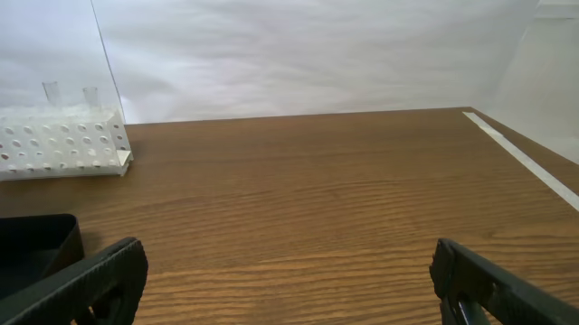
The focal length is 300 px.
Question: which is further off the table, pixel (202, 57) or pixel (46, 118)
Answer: Pixel (202, 57) is higher.

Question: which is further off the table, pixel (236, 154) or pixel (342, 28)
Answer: It's pixel (342, 28).

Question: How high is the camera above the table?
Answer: The camera is at 25.4 cm.

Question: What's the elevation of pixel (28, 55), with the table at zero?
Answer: It's 13.7 cm up.

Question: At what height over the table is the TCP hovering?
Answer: The tips are 17.7 cm up.

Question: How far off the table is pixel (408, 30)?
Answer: Its height is 17.4 cm.

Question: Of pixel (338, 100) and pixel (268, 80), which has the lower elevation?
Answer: Pixel (338, 100) is lower.

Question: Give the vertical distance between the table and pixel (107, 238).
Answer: It's 0.0 cm up.

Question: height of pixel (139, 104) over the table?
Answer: It's 3.9 cm up.

